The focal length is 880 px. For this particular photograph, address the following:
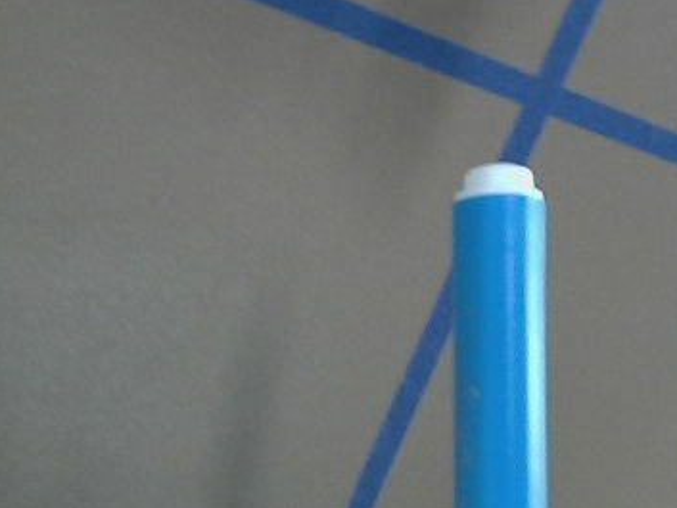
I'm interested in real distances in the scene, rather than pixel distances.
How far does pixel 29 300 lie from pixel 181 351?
0.048m

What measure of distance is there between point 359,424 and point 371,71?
0.124 metres

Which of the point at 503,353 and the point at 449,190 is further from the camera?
the point at 449,190

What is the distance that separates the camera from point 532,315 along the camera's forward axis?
0.134 metres

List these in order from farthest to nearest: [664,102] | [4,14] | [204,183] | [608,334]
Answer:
[608,334] → [664,102] → [204,183] → [4,14]

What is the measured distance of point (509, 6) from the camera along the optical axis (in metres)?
0.276

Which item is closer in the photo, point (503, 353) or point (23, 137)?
point (503, 353)

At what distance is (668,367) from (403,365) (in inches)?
4.27

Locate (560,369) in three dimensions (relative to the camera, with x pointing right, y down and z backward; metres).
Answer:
(0.083, 0.043, -0.325)

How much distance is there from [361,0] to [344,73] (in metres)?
0.022

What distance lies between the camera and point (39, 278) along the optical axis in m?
0.276

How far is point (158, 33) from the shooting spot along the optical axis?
0.260 metres

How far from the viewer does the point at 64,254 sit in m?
0.276

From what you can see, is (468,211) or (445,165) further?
(445,165)

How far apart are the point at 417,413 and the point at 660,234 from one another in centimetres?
11.0

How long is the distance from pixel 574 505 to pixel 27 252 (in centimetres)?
22.6

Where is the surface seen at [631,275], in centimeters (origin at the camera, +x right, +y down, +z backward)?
(10.8, 0.8, -31.7)

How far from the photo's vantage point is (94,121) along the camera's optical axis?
264 millimetres

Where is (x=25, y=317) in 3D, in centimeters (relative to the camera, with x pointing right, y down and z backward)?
(-9.5, 2.0, -27.9)

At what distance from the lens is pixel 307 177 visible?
282 mm

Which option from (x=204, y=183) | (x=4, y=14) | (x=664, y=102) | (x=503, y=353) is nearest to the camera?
(x=503, y=353)

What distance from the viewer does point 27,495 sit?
0.982 feet

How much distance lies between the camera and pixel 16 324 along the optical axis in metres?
0.280
